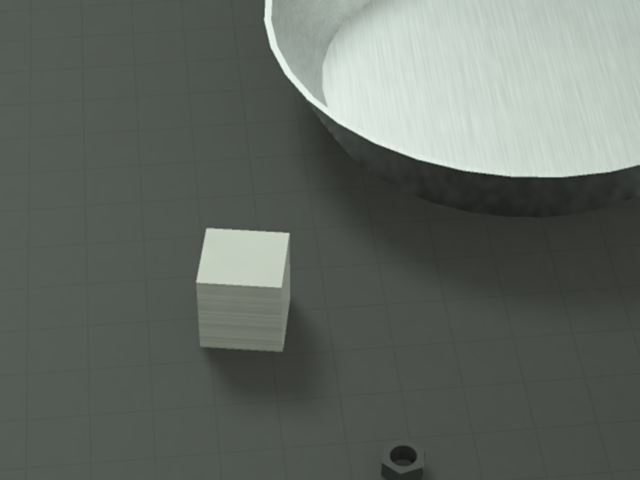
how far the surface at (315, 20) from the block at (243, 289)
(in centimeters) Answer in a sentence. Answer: The Euclidean distance from the surface at (315, 20) to the block at (243, 289) measures 21.0 centimetres.
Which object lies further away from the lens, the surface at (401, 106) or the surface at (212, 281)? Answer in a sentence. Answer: Of the surface at (401, 106) and the surface at (212, 281), the more distant from the viewpoint is the surface at (401, 106).
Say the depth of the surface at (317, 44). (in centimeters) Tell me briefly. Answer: The surface at (317, 44) is at a depth of 94.6 centimetres.
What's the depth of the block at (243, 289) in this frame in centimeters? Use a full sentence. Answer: The distance between the camera and the block at (243, 289) comes out to 78.6 centimetres.
